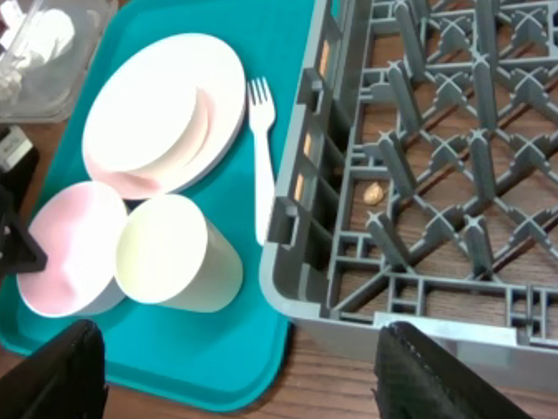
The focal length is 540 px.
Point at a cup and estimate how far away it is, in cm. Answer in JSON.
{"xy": [180, 270], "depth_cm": 35.7}
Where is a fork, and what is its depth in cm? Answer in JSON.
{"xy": [261, 100], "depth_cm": 49.3}
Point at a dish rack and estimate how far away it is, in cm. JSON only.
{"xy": [537, 78], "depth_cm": 37.1}
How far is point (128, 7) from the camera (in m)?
0.646
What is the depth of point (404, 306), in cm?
35.3
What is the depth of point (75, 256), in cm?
48.5
